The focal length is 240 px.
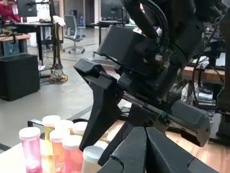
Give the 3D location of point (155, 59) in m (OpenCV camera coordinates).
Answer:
(0.042, -0.027, 0.247)

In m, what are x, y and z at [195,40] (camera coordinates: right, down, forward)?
(0.089, -0.051, 0.263)

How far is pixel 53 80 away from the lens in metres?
4.226

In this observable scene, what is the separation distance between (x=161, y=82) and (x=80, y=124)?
0.147m

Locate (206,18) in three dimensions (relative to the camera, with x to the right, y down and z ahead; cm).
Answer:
(10.2, -7.6, 26.2)

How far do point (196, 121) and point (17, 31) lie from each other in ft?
13.160

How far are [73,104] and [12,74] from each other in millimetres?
909

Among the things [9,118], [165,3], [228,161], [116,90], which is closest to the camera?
[165,3]

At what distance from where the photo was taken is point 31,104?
3214 millimetres

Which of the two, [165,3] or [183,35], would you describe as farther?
[183,35]

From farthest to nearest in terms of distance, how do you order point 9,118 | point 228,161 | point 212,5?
point 9,118, point 228,161, point 212,5

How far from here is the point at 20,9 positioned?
374.1 centimetres

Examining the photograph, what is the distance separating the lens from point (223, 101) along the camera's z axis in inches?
25.88

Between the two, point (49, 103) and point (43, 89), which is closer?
point (49, 103)

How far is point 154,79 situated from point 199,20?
8.2cm

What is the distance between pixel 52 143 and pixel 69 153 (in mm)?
31

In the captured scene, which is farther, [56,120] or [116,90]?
[56,120]

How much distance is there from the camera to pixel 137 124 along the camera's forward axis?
27.8 centimetres

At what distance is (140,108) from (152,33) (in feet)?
0.280

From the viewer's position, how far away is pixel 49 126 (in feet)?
1.160

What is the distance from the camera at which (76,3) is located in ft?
18.351

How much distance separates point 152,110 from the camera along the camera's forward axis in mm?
266

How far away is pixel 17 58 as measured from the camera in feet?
10.894
